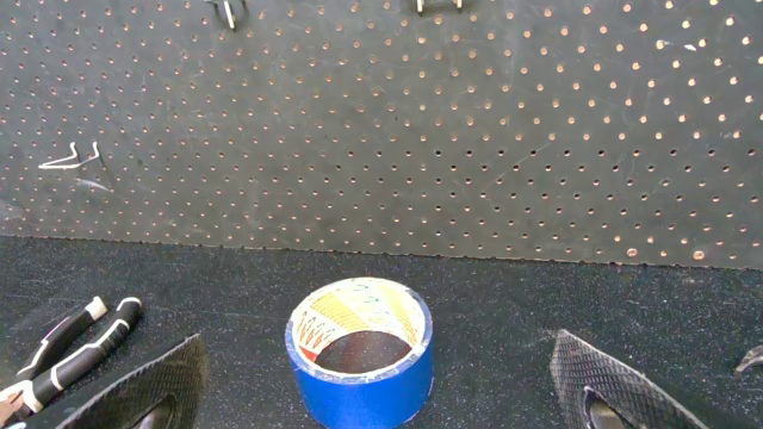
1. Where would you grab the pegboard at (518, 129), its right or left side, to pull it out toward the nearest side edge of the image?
right
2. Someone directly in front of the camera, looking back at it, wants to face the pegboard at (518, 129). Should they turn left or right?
left
